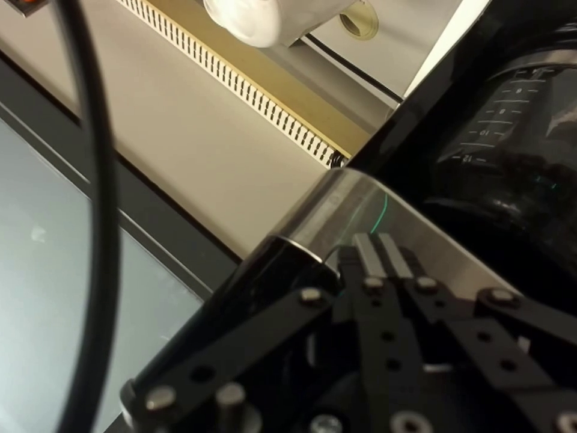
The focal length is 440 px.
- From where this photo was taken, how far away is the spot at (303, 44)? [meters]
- roughly 0.721 metres
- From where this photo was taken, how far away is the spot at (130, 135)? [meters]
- roughly 0.704 metres
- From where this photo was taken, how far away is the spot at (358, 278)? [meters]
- roughly 0.136 metres
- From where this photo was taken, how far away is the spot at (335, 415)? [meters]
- roughly 0.083 metres
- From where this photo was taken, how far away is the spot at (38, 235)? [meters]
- roughly 0.760 metres
